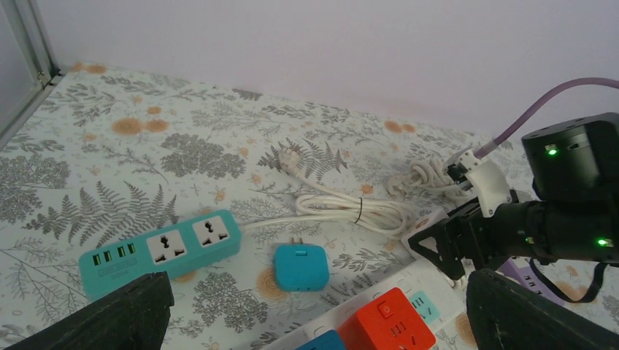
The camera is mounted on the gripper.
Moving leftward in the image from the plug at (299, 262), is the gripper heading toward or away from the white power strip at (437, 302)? away from
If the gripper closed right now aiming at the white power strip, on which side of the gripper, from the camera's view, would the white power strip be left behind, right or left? right
